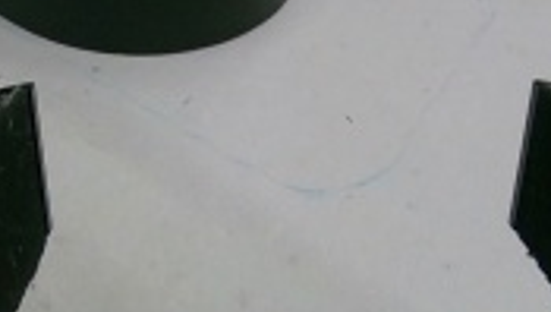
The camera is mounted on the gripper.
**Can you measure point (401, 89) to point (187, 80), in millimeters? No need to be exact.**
84

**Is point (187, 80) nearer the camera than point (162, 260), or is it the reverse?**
point (162, 260)

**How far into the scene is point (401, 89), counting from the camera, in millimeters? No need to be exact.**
275

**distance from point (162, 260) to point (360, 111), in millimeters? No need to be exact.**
100

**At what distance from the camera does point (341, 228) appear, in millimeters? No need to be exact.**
223

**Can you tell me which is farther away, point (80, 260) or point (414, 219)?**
point (414, 219)

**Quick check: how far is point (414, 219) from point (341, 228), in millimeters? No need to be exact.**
26

